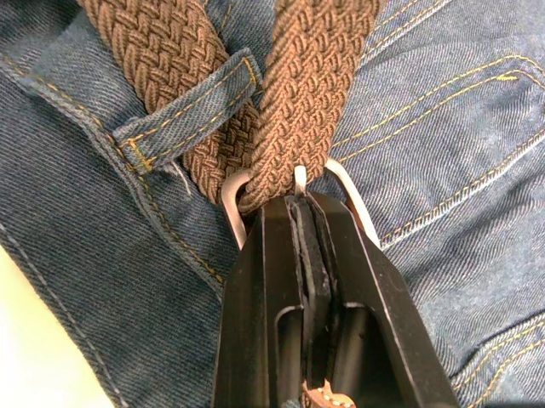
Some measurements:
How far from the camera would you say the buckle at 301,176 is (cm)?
10

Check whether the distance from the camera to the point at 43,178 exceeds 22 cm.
No

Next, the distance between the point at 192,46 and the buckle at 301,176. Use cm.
5

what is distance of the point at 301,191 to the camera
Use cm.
10

